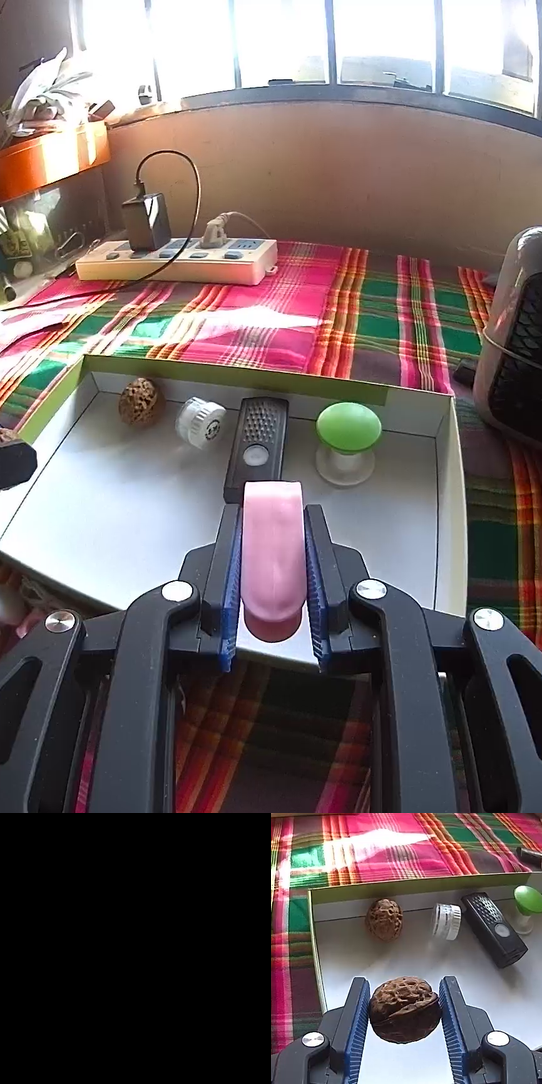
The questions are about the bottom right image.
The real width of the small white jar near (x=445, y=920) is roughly 0.8in.
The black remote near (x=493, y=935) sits 8.1in from the camera.
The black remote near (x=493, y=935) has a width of 1.1in.
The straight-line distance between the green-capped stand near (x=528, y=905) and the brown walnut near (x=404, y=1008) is 6.5in.
